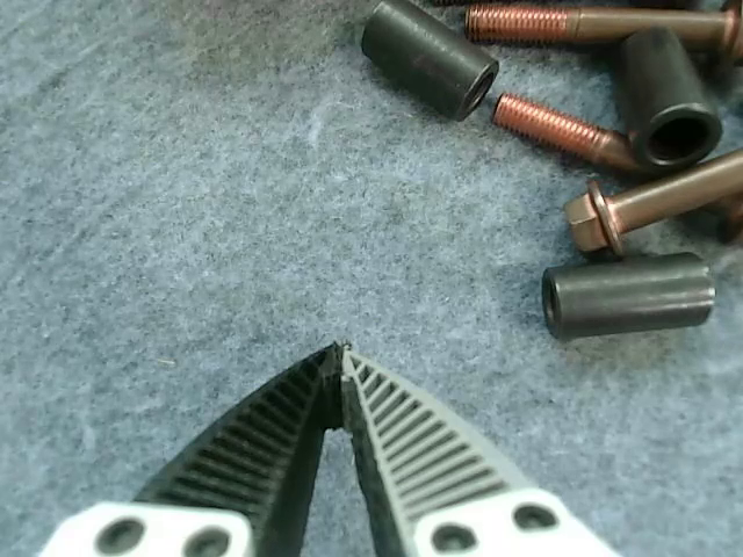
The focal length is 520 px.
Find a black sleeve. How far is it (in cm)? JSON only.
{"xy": [627, 296], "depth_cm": 11.9}
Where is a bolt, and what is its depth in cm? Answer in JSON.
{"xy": [650, 203], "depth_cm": 12.2}
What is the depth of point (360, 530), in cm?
13.3
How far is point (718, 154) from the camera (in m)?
0.134
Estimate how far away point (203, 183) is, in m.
0.152
